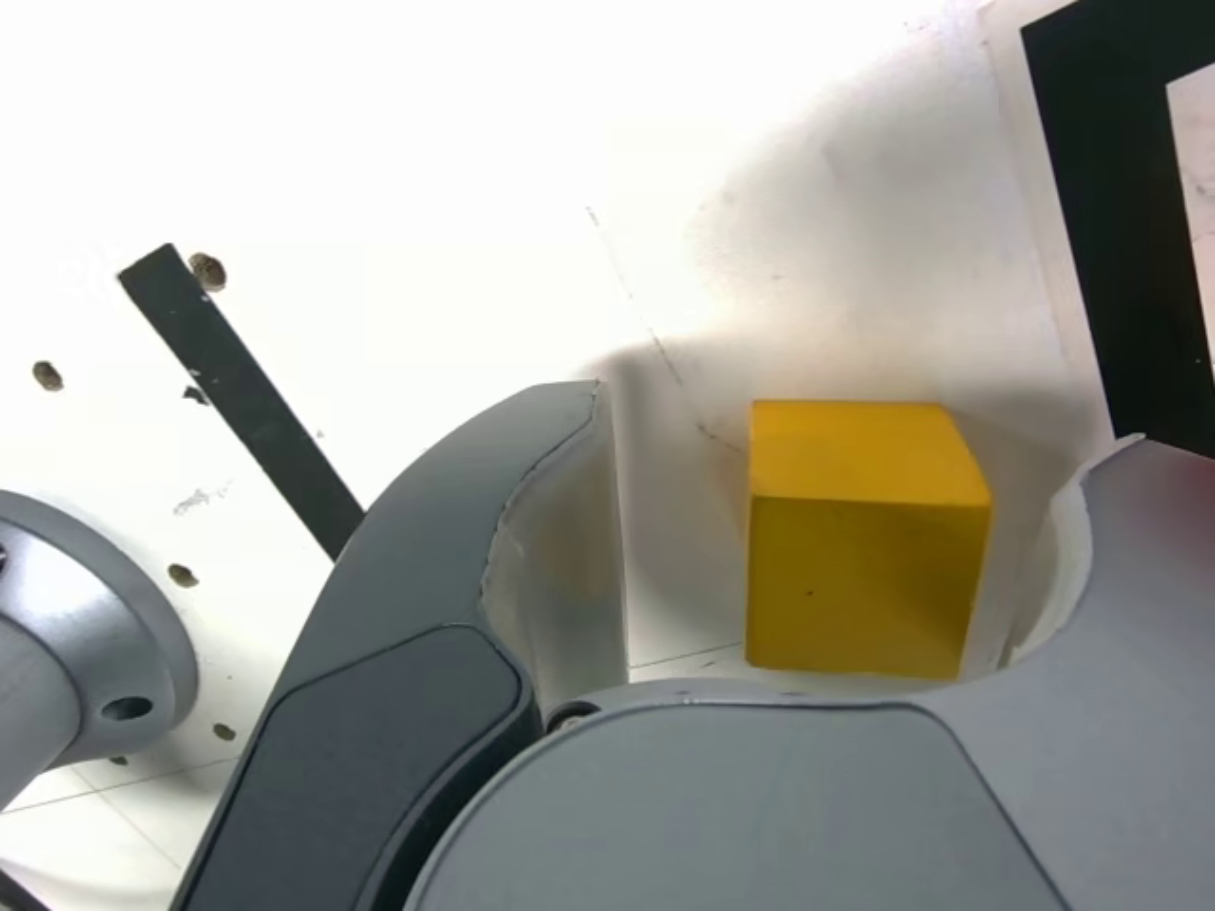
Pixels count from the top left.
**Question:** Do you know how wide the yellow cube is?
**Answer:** Looks like 3.9 cm.

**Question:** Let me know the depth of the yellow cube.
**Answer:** About 12.7 cm.

